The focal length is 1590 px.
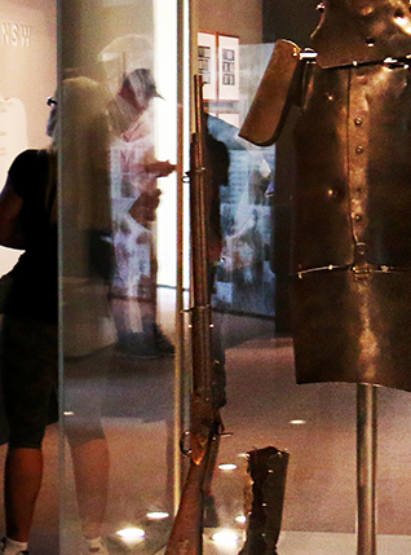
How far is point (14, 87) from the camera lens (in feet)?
22.1

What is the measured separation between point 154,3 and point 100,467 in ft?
3.37

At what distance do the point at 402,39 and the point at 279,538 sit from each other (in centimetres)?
119

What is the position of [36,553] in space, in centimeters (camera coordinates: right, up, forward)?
(-55, -89, 521)

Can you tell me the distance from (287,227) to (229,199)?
0.15 meters

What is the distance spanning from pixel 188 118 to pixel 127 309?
467 millimetres

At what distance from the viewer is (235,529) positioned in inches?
142

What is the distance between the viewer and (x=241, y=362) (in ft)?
11.9

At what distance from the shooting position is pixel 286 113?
3467mm

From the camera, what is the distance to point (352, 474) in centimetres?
366

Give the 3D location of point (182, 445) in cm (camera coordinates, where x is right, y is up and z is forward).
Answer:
(-5, -37, 355)

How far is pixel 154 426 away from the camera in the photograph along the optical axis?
3.67 metres

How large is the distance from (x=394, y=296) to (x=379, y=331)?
0.08 meters

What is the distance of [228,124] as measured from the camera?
3578 mm

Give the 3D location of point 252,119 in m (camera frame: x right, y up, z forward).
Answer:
(0.10, 0.35, 3.48)

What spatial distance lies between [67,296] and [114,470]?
1.44ft

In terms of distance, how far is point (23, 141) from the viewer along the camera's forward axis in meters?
6.84

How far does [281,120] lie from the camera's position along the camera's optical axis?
3465 millimetres
